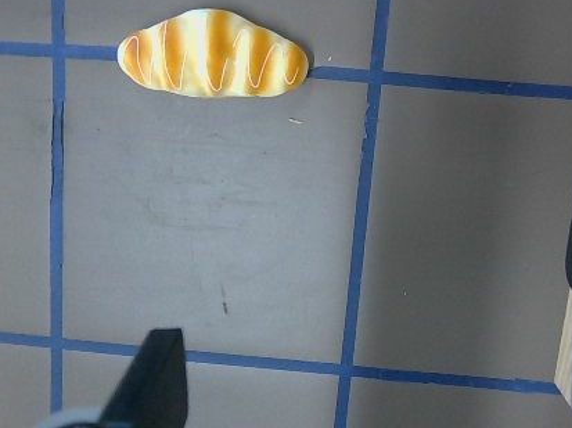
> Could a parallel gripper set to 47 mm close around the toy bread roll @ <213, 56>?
no
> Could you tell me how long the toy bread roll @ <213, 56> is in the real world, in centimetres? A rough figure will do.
14
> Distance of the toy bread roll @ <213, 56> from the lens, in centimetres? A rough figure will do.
47
